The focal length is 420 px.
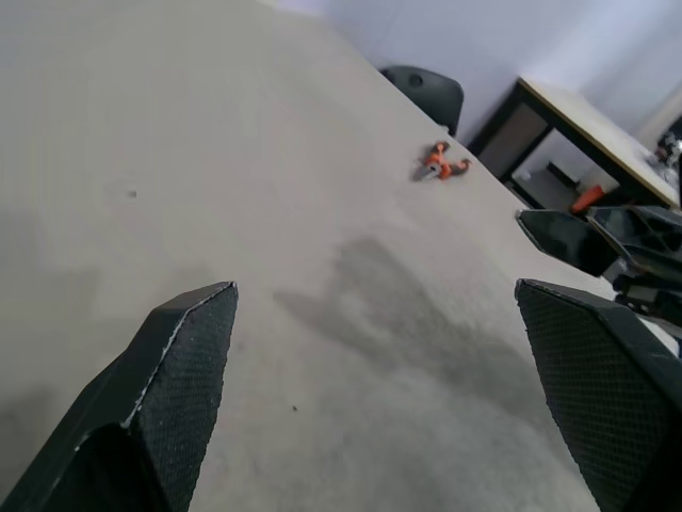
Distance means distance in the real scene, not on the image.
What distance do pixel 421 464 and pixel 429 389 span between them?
0.178ft

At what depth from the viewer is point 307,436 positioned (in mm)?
217

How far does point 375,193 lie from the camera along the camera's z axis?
1.414 feet

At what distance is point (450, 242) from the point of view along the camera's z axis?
0.44 metres

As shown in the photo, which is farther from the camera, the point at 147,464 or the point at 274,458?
the point at 274,458

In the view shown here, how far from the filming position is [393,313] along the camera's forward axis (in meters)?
0.32

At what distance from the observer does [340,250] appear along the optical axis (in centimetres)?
33.6

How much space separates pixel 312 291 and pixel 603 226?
0.581 ft

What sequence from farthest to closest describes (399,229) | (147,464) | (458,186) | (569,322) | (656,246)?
(458,186), (399,229), (656,246), (569,322), (147,464)

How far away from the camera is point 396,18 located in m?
0.82

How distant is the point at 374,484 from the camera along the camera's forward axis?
0.22 meters

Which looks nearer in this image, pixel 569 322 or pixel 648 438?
pixel 648 438

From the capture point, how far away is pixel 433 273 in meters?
0.38

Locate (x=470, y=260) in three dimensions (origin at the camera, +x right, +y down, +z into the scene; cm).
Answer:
(13.5, 0.1, 43.6)

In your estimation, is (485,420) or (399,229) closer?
(485,420)

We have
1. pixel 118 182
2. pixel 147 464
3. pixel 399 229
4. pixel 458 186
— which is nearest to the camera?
pixel 147 464

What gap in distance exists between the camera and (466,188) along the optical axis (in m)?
0.57

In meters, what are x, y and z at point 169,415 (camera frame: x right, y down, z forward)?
(-0.028, 0.025, 0.066)

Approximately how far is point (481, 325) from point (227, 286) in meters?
0.30

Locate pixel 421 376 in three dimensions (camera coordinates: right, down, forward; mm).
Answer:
(55, 80, 286)

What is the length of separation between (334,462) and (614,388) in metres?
0.18

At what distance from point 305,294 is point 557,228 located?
159 millimetres

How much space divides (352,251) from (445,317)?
9.5 cm
